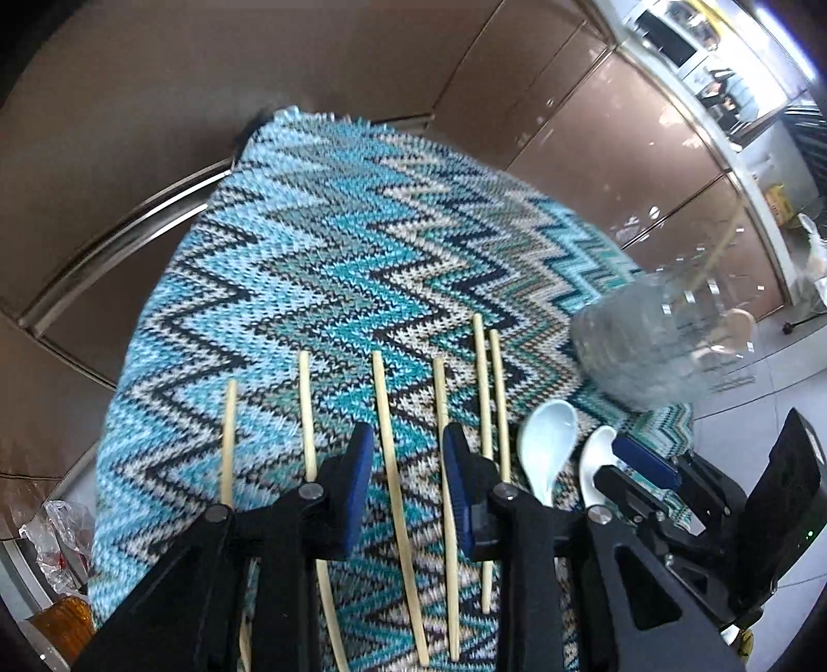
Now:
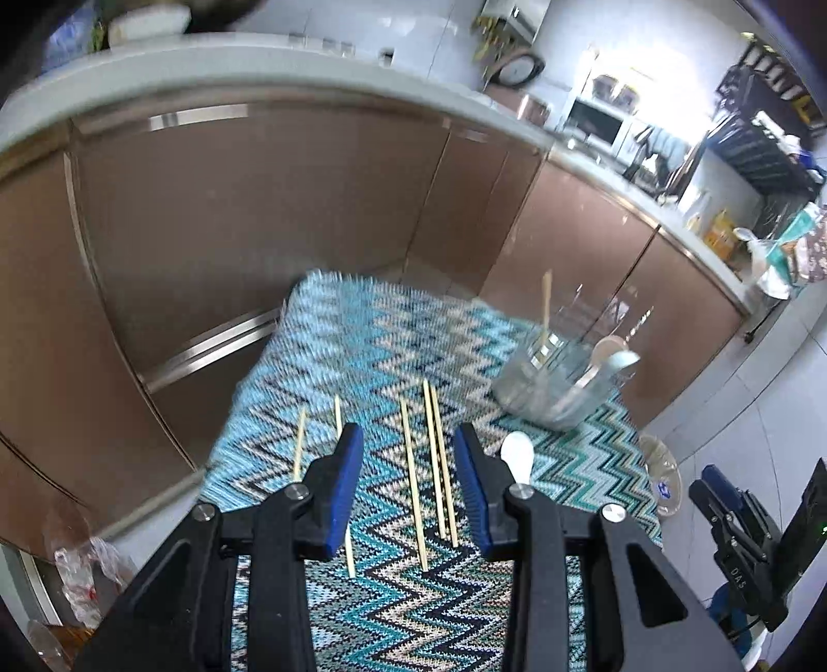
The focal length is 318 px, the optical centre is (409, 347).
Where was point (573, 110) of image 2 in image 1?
[642, 18]
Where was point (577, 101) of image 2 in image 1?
[647, 12]
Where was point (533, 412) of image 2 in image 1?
[624, 388]
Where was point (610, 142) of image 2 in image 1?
[677, 64]
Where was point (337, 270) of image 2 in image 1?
[328, 111]
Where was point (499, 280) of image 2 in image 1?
[530, 166]
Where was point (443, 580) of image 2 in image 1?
[475, 657]
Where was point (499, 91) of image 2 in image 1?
out of view
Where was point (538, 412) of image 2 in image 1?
[631, 390]
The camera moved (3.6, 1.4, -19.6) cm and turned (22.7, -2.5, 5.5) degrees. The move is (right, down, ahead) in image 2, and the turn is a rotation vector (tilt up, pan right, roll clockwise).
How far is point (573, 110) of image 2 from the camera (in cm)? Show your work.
In image 1: (642, 18)
Lens distortion: too large to triangulate
Estimated depth ≈ 106.0 cm
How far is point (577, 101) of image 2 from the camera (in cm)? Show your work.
In image 1: (647, 12)
Lens distortion: too large to triangulate
Estimated depth ≈ 102.4 cm
